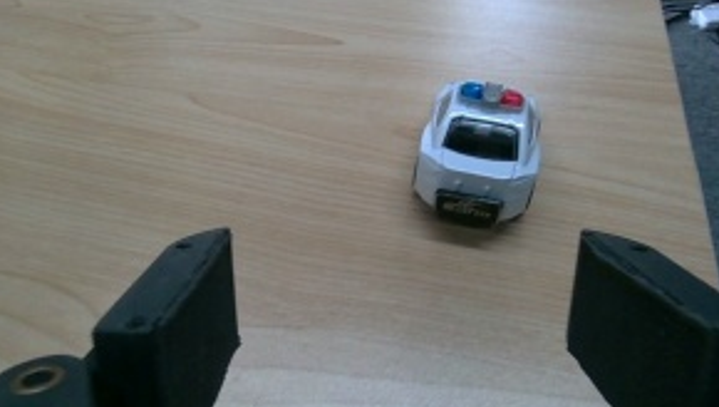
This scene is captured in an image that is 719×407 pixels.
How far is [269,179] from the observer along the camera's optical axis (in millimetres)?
206

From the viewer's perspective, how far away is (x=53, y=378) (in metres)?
0.065

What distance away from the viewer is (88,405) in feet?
0.194

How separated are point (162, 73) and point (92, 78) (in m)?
0.031

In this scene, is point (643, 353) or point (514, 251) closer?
point (643, 353)

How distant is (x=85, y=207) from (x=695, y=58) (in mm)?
1424

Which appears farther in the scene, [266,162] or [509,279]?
[266,162]

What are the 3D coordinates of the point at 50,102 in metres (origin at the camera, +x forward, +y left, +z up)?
(0.235, 0.134, 0.043)

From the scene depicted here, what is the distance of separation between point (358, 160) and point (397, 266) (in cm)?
5.1

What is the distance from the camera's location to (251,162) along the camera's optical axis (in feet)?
0.695

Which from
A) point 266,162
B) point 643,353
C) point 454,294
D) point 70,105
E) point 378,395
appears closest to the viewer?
point 643,353

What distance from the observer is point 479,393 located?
0.154 m

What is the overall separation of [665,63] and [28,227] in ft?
0.901

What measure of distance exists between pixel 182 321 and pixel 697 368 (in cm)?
6.8

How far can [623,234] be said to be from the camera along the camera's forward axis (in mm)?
189

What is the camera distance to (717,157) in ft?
3.524

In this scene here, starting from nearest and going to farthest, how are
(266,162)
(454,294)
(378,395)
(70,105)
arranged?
(378,395) < (454,294) < (266,162) < (70,105)

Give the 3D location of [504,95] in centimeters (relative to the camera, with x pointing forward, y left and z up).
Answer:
(17.6, -4.7, 3.5)

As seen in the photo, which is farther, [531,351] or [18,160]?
[18,160]

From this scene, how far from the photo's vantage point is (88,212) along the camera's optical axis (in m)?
0.197

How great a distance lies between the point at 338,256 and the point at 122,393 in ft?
0.390

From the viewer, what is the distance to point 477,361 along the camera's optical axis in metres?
0.160

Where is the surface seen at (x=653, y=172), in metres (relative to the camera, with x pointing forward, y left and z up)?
(0.207, -0.113, 0.012)
